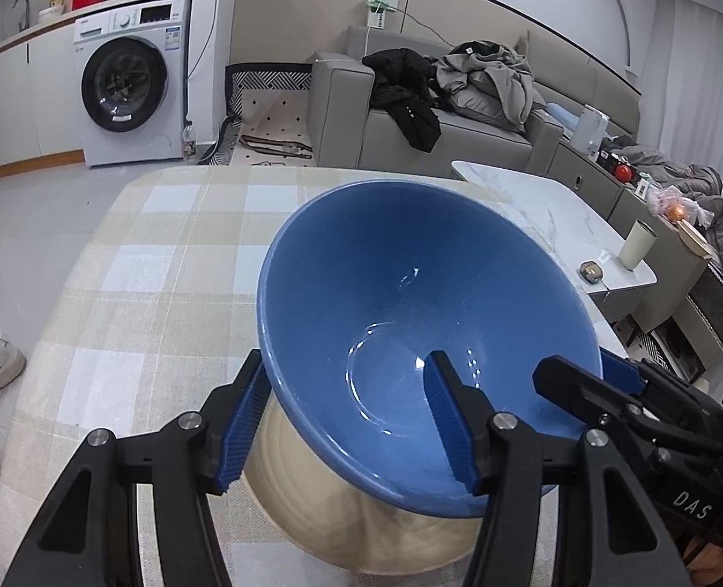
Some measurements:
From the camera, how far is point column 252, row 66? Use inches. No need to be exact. 76 inches
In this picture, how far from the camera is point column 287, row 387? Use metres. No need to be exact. 0.10 metres
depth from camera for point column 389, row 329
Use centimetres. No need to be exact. 21 centimetres
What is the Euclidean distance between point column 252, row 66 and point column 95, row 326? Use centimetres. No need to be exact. 246 centimetres
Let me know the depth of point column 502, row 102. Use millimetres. 1859 millimetres
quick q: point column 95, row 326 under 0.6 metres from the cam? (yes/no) Yes
